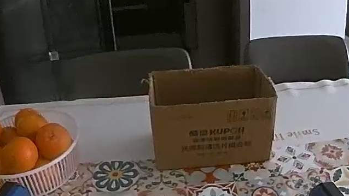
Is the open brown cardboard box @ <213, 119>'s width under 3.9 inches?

No

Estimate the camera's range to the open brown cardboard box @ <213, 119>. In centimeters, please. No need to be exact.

60 centimeters

